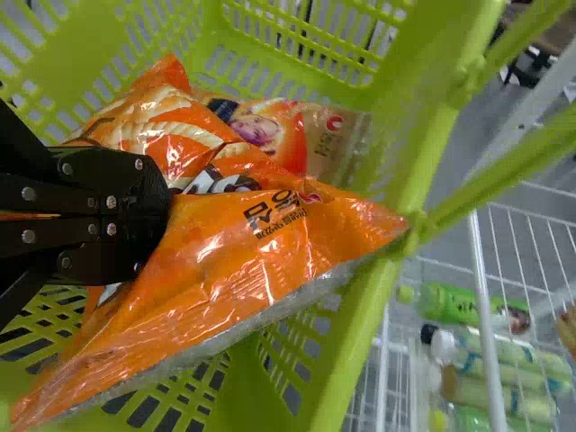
the point at x=501, y=146 camera distance: 37.5cm.
real distance the point at x=501, y=146 to the point at x=65, y=192: 40.0cm.
point-to-point distance the point at x=535, y=95–the point at x=67, y=166: 38.4cm.
camera range gap the point at x=535, y=95 over the point at x=65, y=192: 21.2cm.
camera range to the point at x=67, y=166: 11.9cm.
the point at x=421, y=301 depth value: 60.1cm.
the point at x=462, y=399 observed depth: 48.9cm.
point-to-point distance the point at x=421, y=301–the point at x=462, y=399: 15.7cm.
